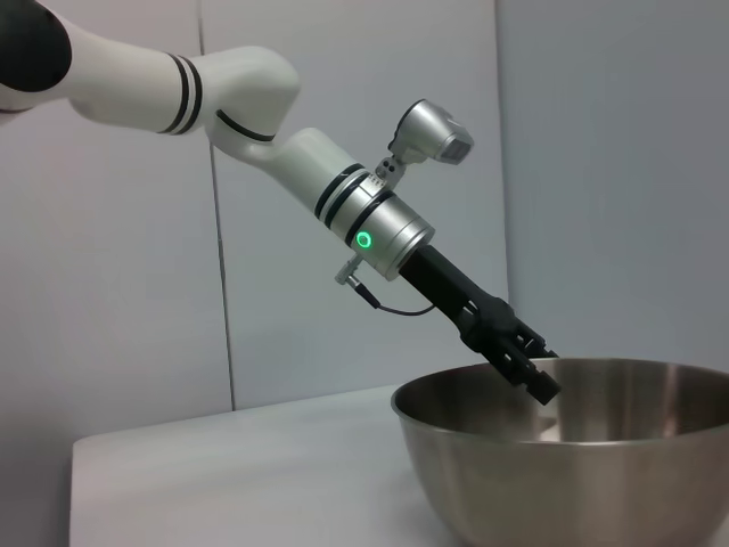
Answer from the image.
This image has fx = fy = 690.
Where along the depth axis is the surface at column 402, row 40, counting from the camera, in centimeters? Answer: Depth: 91.0 centimeters.
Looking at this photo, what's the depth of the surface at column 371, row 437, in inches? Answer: Roughly 27.3 inches from the viewpoint.
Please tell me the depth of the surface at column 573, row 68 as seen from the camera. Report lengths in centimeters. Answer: 84.3 centimeters from the camera.
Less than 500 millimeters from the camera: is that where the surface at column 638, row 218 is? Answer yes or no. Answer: no
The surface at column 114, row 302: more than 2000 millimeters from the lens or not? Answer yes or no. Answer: no
